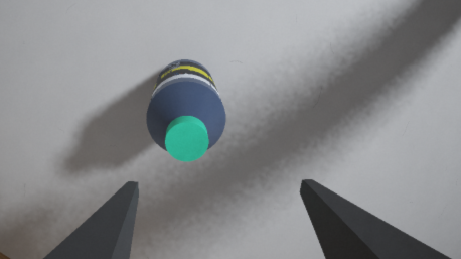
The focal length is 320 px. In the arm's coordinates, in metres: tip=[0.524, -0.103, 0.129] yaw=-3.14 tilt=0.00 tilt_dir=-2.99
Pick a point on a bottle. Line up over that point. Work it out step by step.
Bottle: at (185, 111)
Where the gripper would land: (205, 111)
Offset right in the image: about -0.015 m
Offset up in the image: about 0.002 m
Image right, in the arm's axes = (cos(yaw), sin(yaw)) = (cos(-3.14), sin(-3.14)) = (-1.000, -0.002)
Image up, in the arm's axes = (-sin(yaw), cos(yaw)) = (0.002, -1.000)
Move = offset right * image right + offset up * image up = -0.015 * (-1.000, -0.002) + 0.002 * (0.002, -1.000) = (0.015, -0.002) m
New position = tip + move = (0.524, -0.103) + (0.015, -0.002) = (0.539, -0.105) m
Distance to move = sqrt(0.015^2 + (-0.002)^2) = 0.015 m
Lined up before the move (within 0.02 m)? 0.015 < 0.02, so yes
